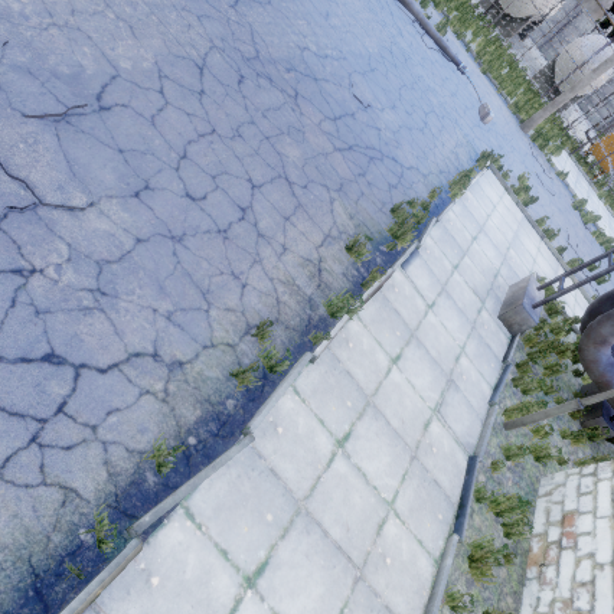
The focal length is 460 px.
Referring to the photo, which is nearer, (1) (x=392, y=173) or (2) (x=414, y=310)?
(2) (x=414, y=310)

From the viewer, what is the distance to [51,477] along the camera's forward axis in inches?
135

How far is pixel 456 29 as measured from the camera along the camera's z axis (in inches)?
861

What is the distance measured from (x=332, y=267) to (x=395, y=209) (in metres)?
2.82

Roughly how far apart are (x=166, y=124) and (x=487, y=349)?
7.15 metres

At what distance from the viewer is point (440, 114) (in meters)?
14.9

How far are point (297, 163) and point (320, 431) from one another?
15.5 ft

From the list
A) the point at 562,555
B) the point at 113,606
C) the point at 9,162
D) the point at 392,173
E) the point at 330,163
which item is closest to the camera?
the point at 113,606

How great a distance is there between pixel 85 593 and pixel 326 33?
490 inches

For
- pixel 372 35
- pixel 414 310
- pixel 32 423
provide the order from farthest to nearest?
pixel 372 35, pixel 414 310, pixel 32 423

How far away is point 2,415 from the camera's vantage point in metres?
3.42

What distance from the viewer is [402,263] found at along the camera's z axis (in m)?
8.70

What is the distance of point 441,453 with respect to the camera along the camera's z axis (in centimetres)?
681

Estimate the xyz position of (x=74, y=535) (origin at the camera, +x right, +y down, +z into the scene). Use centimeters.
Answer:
(-179, 176, 332)

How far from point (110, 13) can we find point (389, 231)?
18.3 ft

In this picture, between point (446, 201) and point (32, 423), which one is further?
point (446, 201)

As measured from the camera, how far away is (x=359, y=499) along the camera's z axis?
532cm

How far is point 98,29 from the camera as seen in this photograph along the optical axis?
21.0 feet

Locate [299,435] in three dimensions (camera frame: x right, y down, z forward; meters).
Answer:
(-0.10, 1.51, 5.22)

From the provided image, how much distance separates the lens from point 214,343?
508 centimetres

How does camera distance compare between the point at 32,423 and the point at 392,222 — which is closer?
the point at 32,423

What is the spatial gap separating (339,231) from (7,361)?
18.0 ft

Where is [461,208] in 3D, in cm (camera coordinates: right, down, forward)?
(394, -247, 1229)
